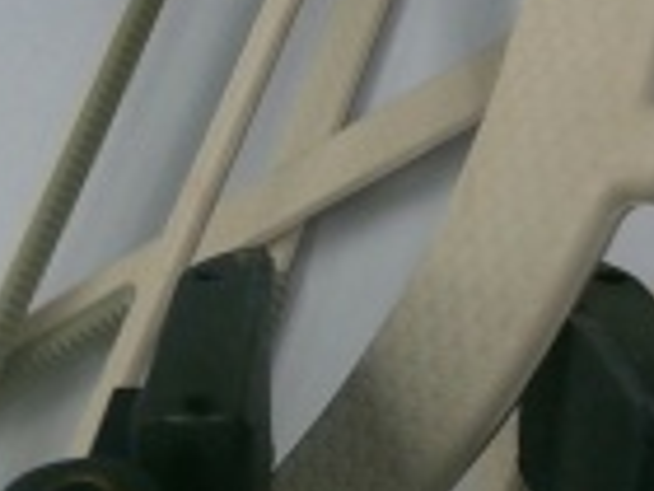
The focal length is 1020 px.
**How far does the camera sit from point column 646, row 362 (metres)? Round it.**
0.08

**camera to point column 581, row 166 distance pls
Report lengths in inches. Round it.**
3

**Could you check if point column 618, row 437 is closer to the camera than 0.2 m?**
yep

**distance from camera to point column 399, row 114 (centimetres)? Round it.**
18

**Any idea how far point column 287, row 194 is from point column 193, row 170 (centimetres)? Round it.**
3

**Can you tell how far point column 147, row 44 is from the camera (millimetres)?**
228

